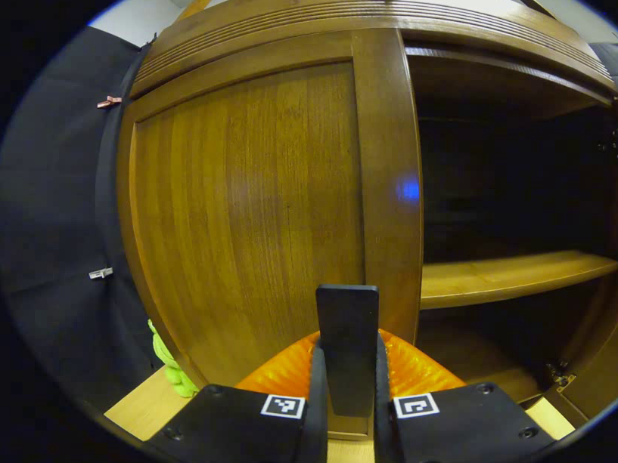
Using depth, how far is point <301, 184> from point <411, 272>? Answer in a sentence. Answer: A string stretched from point <301, 184> to point <411, 272> would measure 3.9 inches.
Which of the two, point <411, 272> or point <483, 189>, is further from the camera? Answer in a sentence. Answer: Measured from the camera, the farther of point <411, 272> and point <483, 189> is point <483, 189>.
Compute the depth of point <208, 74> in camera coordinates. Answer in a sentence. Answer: Along the camera's viewing axis, point <208, 74> is 5.8 inches out.
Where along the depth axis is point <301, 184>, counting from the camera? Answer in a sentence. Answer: The distance between the lens and point <301, 184> is 6.1 inches.
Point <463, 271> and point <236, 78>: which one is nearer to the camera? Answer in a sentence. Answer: Of point <236, 78> and point <463, 271>, the one nearer the lens is point <236, 78>.
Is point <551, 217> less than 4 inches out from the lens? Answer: no
